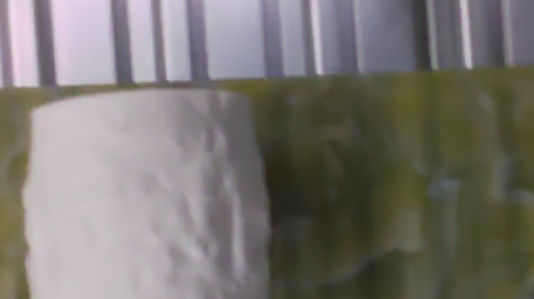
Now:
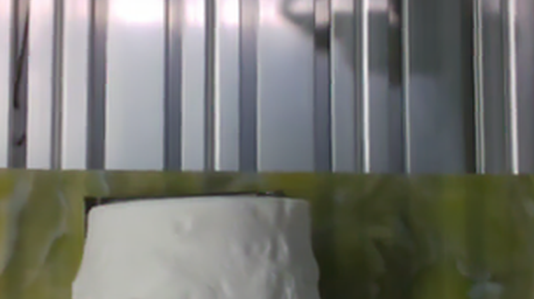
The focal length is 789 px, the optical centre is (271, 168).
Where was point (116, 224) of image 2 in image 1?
[54, 123]
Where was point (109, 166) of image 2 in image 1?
[61, 83]
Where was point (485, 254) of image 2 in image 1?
[442, 150]
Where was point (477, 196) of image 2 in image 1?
[431, 93]
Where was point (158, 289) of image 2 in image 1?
[95, 184]
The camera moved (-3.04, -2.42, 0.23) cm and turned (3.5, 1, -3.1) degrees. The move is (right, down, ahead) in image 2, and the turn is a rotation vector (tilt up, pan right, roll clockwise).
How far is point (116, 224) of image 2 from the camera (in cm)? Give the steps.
Match in image 1: (54, 123)
Lens distortion: small
With the camera's turn undone = (54, 123) rotated by (-3.5, -1, 3.1) degrees = (41, 159)
Shift in x = 41 − 116 = -75 px
Pixels from centre = 41 − 271 = -230 px
Depth = (focal length × move right − pixels from centre × move ahead) / shift = (789 × (-3.04) − (-230) × 0.23) / (-75) = (-2398.56 − (-52.9)) / (-75) = -2345.66 / (-75) = 31.3 cm
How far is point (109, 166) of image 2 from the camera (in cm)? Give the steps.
Match in image 1: (61, 83)
Lens distortion: small
With the camera's turn undone = (61, 83) rotated by (-3.5, -1, 3.1) degrees = (51, 120)
Shift in x = 51 − 109 = -58 px
Pixels from centre = 51 − 271 = -220 px
Depth = (focal length × move right − pixels from centre × move ahead) / shift = (789 × (-3.04) − (-220) × 0.23) / (-58) = (-2398.56 − (-50.6)) / (-58) = -2347.96 / (-58) = 40.5 cm
